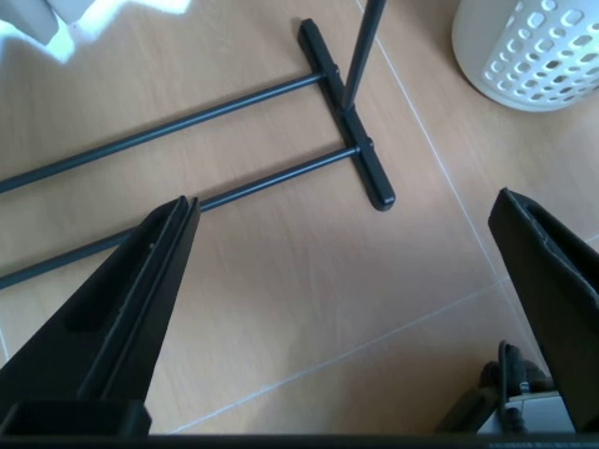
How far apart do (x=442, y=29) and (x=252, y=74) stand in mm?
419

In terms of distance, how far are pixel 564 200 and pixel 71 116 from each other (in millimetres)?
980

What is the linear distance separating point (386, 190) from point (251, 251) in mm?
272

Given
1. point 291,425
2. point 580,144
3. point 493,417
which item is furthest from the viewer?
point 580,144

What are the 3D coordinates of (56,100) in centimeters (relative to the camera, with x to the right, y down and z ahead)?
(-47.1, -24.2, 80.5)

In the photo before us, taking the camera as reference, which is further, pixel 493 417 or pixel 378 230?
pixel 378 230

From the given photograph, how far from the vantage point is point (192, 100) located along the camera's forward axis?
2.658 ft

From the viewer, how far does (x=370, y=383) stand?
2.317 feet

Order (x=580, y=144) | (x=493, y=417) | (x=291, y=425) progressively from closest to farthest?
(x=493, y=417)
(x=291, y=425)
(x=580, y=144)

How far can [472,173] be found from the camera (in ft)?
2.593

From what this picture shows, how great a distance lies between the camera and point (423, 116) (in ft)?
2.671

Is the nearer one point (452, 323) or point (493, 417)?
point (493, 417)

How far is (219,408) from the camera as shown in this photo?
69.6 cm

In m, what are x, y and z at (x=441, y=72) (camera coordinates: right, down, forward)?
(0.298, -0.317, 0.836)

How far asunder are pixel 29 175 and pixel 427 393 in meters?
0.816

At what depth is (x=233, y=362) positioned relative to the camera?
711 millimetres

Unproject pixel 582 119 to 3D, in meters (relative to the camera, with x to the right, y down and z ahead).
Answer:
(0.593, -0.221, 0.821)

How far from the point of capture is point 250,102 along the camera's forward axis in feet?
2.591

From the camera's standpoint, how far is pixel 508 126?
81.4 centimetres

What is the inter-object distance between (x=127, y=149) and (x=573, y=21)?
2.494ft

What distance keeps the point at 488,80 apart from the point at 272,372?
2.231 ft

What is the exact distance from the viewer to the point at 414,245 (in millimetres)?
758

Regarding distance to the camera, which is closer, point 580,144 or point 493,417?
point 493,417
